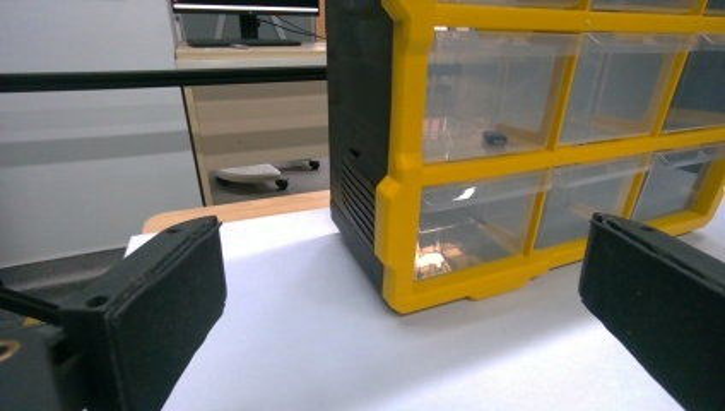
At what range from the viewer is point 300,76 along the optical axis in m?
1.055

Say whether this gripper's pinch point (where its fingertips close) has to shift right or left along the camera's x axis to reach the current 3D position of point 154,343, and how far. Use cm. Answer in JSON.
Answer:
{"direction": "left", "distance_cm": 4.6}

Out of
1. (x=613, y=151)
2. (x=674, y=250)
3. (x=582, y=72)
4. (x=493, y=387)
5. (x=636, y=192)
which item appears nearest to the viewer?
(x=674, y=250)

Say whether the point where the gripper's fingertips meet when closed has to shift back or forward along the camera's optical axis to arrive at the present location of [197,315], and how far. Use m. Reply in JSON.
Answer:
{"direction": "back", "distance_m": 0.034}

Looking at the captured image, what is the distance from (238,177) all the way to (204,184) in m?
0.542

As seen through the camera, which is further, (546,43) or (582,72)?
(582,72)

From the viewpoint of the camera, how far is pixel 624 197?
1.146ft

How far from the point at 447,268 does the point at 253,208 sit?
0.294 metres

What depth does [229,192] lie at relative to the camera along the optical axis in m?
1.913

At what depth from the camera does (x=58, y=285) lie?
1268mm

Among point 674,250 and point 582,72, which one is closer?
point 674,250

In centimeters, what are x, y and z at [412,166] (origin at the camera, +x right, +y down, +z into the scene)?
(3.0, -2.4, 22.6)

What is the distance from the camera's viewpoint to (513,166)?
0.268 m

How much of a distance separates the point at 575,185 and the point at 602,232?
0.238 metres

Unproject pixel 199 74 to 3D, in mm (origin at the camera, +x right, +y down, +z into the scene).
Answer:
(-424, -339, 954)

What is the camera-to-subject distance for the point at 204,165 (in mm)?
1332

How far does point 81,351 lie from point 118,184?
141.8 cm

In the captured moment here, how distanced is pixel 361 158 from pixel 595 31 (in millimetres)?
181

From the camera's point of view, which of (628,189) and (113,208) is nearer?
(628,189)

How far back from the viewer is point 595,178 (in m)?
0.303

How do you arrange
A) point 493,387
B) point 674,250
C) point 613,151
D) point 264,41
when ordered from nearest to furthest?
point 674,250
point 493,387
point 613,151
point 264,41

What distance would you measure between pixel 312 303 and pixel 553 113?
0.234 m

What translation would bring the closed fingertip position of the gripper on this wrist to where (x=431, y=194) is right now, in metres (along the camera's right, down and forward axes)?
(0.036, -0.015, 0.132)

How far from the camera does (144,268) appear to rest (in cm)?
6.6

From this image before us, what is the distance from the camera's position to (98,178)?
3.962ft

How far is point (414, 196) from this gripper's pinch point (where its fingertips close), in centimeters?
12.4

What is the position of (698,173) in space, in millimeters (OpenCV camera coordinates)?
(349, -33, 383)
